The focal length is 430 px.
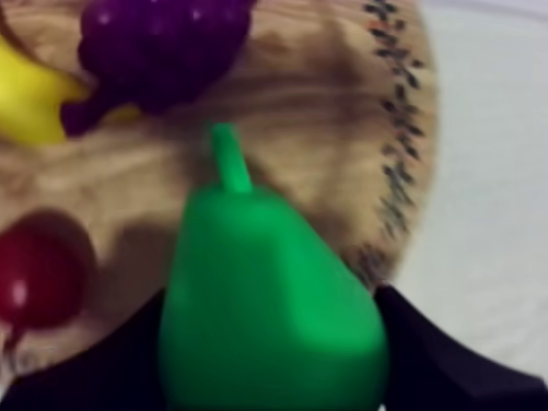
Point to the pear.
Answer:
(269, 307)

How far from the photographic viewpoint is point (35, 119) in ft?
0.47

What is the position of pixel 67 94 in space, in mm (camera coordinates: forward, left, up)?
(148, 81, 43)

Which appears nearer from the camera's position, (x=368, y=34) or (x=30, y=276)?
(x=30, y=276)

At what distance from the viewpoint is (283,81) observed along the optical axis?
191 mm

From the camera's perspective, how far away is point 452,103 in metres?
0.22

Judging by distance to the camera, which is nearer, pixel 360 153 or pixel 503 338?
pixel 360 153

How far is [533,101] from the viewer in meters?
0.23

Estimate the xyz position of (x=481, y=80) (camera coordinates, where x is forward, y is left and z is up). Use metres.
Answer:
(0.221, -0.121, 0.074)

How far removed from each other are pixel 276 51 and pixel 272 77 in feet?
0.04

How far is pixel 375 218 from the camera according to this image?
0.651 ft

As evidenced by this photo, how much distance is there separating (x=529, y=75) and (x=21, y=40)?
0.952 feet

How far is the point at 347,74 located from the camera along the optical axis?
19.4cm

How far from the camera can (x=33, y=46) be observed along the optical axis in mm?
160

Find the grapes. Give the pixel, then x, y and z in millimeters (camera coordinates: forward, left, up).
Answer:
[160,45], at (134, 39, 54)

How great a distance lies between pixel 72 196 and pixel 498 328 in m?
0.26

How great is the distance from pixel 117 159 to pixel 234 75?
0.06 m

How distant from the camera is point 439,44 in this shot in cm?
21.0

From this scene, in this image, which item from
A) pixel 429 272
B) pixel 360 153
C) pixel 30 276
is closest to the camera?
pixel 30 276
